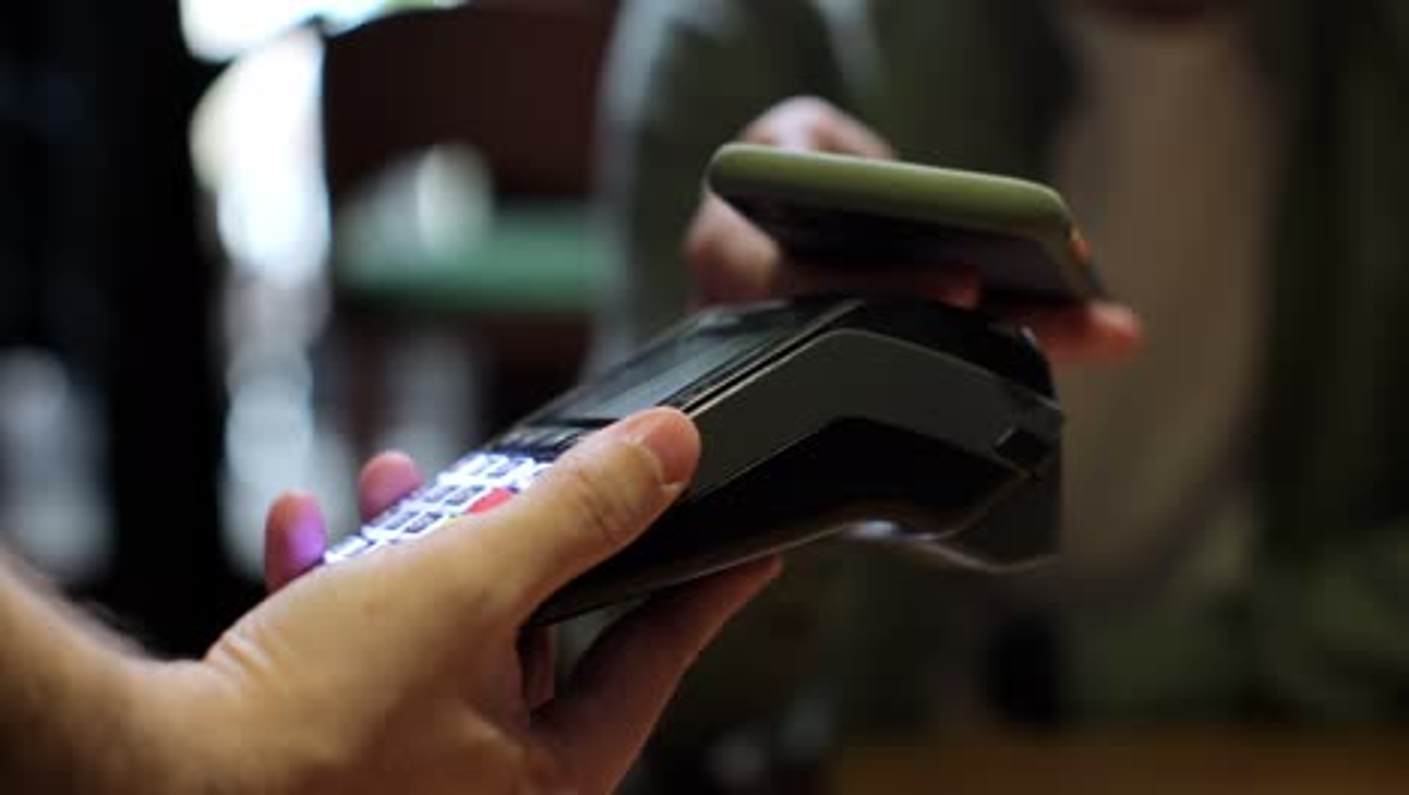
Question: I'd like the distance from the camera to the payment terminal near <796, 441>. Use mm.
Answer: 534 millimetres

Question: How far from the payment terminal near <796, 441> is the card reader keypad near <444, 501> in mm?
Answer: 80 millimetres

